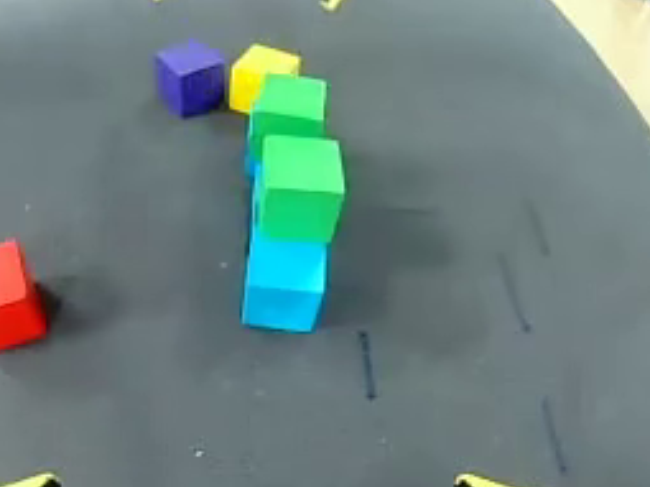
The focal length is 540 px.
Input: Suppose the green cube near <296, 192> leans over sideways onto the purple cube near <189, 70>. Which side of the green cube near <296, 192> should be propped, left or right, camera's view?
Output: Left
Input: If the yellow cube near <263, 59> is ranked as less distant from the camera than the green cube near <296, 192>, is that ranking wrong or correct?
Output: Wrong
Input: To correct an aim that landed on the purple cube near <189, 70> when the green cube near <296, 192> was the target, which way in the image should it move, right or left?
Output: Right
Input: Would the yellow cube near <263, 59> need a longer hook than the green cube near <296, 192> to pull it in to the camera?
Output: Yes
